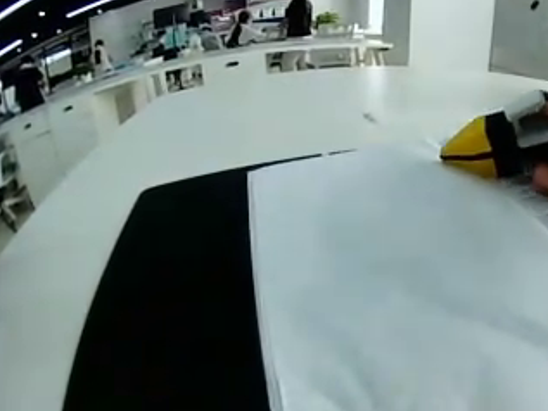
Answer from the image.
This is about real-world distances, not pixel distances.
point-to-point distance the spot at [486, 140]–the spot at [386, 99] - 34.9 centimetres.
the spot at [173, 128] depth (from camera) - 57.9 centimetres.
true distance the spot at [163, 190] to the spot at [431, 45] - 281.4 centimetres.
